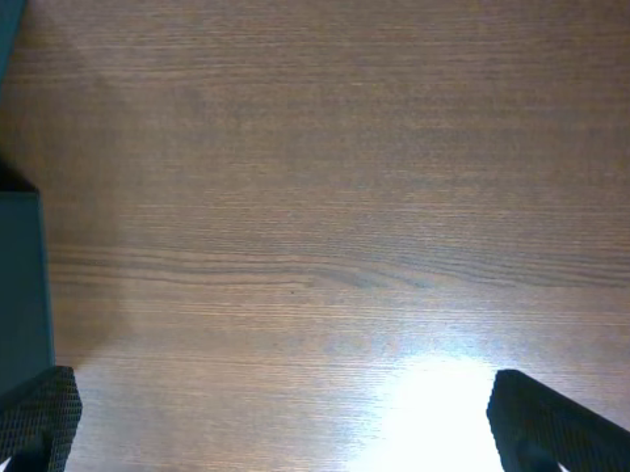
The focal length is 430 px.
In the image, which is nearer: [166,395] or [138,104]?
[138,104]

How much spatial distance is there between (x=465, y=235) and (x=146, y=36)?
316 millimetres

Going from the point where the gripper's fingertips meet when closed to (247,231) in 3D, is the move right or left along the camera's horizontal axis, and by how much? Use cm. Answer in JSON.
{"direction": "left", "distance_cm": 5.2}

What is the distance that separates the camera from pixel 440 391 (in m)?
0.386

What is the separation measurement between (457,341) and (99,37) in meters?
0.402

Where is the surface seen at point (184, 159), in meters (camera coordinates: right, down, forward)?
(-0.112, -0.066, 0.357)

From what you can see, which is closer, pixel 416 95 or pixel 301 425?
pixel 416 95

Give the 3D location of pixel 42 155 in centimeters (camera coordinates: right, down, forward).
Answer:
(-23.8, -7.1, 35.3)

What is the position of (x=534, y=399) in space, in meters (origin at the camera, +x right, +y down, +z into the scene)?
(0.041, 0.031, 0.082)

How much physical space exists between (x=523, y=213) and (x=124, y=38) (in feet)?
1.197

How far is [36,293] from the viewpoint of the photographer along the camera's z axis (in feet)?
1.159

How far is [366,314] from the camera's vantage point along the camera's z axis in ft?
1.234

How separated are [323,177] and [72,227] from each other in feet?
0.739

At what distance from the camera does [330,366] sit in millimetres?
381

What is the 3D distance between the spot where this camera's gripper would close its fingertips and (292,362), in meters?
0.297

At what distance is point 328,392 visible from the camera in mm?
385

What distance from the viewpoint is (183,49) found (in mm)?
346

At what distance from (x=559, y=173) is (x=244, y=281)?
0.278 m

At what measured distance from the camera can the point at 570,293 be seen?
14.85 inches

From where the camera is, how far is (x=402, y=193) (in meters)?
0.364

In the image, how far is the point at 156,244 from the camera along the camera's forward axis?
1.198ft

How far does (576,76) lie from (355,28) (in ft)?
0.599

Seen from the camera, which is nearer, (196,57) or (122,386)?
(196,57)

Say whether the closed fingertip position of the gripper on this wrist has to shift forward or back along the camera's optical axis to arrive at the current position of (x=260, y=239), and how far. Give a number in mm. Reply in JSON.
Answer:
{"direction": "forward", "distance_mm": 272}

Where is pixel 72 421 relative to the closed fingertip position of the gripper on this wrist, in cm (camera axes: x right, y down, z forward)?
(-4.6, 0.7, -0.4)
